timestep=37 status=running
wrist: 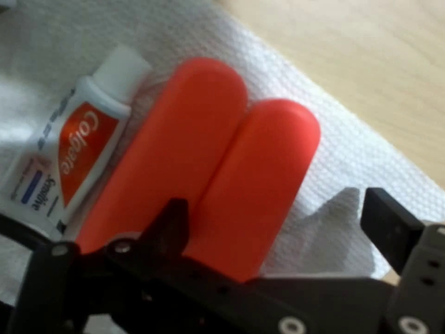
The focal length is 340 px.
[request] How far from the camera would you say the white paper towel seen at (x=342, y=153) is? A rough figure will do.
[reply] The depth of the white paper towel seen at (x=342, y=153) is 179 millimeters.
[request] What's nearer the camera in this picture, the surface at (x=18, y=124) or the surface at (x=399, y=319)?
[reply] From the camera's viewpoint, the closer of the surface at (x=18, y=124) and the surface at (x=399, y=319) is the surface at (x=399, y=319).
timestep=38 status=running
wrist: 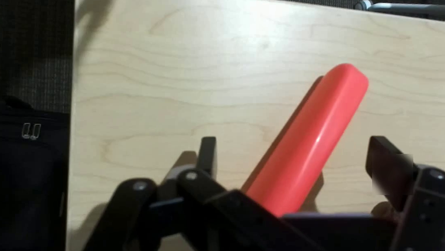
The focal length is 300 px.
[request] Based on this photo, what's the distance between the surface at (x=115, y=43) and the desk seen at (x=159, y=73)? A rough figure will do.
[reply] From the surface at (x=115, y=43) to the desk seen at (x=159, y=73) it is 30 millimeters.
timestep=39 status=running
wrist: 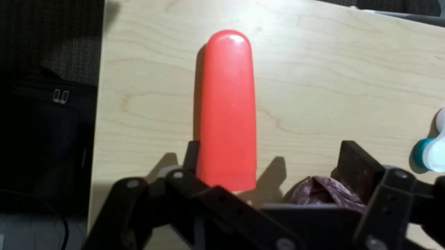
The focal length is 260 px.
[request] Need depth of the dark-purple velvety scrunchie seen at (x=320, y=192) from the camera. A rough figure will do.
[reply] The camera sees the dark-purple velvety scrunchie seen at (x=320, y=192) at a depth of 202 millimeters.
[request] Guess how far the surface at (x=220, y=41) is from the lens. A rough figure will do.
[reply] Looking through the camera, the surface at (x=220, y=41) is about 176 millimeters away.
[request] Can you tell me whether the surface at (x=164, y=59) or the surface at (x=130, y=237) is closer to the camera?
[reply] Weighing the surface at (x=164, y=59) against the surface at (x=130, y=237) for camera distance, the nearer is the surface at (x=130, y=237).
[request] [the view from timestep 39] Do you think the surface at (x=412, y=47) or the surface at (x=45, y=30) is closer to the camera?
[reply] Of the surface at (x=45, y=30) and the surface at (x=412, y=47), the one nearer the lens is the surface at (x=412, y=47).
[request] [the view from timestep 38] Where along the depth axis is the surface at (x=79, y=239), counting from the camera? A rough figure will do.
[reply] The estimated depth of the surface at (x=79, y=239) from the camera is 173 millimeters.
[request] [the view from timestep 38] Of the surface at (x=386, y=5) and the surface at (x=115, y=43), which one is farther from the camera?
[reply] Between the surface at (x=115, y=43) and the surface at (x=386, y=5), the more distant from the lens is the surface at (x=386, y=5).
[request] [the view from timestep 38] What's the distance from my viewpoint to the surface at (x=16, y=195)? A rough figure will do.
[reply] Seen from the camera, the surface at (x=16, y=195) lies at a depth of 674 millimeters.
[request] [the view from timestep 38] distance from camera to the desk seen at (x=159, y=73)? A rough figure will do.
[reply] The picture puts the desk seen at (x=159, y=73) at a depth of 181 millimeters.
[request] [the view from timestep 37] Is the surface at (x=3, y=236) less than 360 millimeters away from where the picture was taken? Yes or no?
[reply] yes
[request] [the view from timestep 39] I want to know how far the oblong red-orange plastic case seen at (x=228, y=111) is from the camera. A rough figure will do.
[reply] The oblong red-orange plastic case seen at (x=228, y=111) lies at roughly 175 millimeters from the camera.
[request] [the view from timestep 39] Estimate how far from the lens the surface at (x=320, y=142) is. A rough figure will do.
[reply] The range from the camera to the surface at (x=320, y=142) is 220 millimeters.
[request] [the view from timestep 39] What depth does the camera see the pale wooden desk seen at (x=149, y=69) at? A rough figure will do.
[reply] The distance between the lens and the pale wooden desk seen at (x=149, y=69) is 187 millimeters.
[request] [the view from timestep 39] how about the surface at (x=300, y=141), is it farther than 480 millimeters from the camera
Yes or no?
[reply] no
